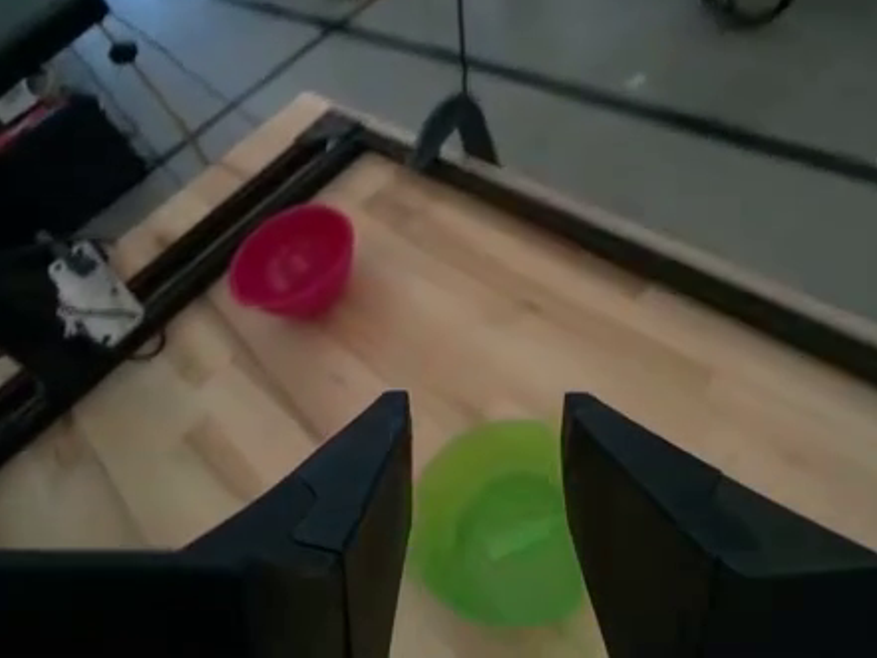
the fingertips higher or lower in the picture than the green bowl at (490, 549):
higher
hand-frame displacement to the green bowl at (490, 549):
2.7 centimetres to the right, 22.1 centimetres down, 21.8 centimetres forward
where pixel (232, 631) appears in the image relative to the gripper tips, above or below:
below
